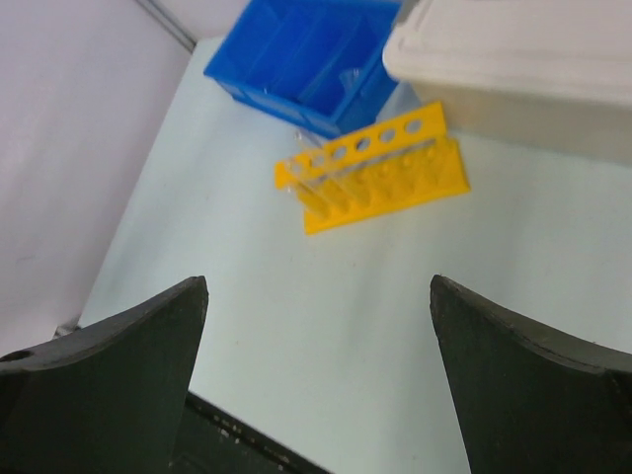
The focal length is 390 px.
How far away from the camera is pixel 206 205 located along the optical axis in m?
0.716

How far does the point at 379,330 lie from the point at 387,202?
0.167 m

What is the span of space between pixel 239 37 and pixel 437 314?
744 millimetres

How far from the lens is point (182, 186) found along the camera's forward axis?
772mm

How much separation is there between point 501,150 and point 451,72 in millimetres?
149

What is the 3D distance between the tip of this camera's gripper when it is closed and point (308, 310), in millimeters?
398

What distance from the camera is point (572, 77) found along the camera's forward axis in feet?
1.025

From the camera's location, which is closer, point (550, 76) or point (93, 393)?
point (93, 393)

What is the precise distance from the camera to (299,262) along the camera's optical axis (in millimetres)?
571

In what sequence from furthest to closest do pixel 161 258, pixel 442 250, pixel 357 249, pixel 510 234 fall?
pixel 161 258 > pixel 357 249 > pixel 442 250 > pixel 510 234

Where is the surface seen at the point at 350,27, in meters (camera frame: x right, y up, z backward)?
(0.050, 0.358, -0.645)

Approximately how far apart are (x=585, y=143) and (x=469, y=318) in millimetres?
376

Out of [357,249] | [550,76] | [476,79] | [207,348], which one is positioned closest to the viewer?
[550,76]

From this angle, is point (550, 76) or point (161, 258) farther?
point (161, 258)

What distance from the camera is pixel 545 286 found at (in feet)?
1.324

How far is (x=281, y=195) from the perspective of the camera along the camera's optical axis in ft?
2.073

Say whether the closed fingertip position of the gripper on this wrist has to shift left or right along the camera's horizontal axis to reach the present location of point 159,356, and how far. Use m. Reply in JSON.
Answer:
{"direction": "left", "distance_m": 0.043}

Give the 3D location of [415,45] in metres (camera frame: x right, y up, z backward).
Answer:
(0.099, 0.203, -0.402)

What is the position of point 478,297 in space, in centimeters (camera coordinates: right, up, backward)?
(4.6, -1.7, -11.3)

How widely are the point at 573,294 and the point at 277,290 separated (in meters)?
0.371

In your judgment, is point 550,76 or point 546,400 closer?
point 546,400

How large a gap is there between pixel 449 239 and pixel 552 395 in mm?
419

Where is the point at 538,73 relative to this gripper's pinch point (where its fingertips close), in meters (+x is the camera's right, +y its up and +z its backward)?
(0.188, 0.160, -0.178)

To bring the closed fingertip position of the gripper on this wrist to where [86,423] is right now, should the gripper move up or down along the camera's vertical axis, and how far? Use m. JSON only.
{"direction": "down", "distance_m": 0.018}

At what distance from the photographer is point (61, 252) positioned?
807mm

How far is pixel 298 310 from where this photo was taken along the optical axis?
1.791 ft

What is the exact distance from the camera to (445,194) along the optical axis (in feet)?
1.598
